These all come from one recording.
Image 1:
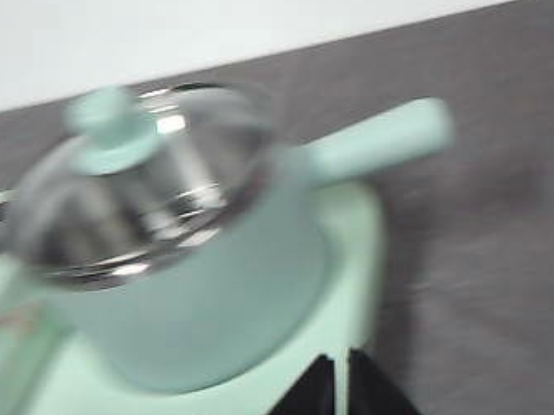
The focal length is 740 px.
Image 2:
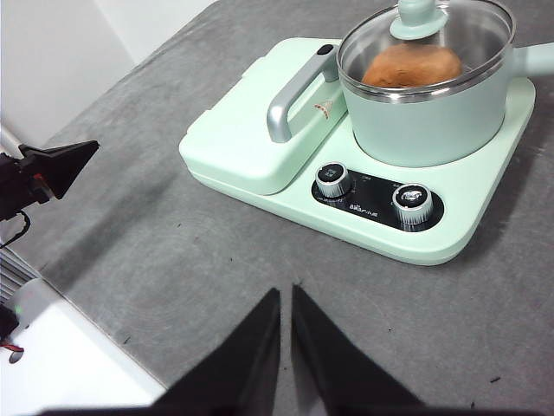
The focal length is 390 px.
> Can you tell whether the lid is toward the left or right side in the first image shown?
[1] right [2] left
[2]
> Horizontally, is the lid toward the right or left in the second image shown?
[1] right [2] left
[1]
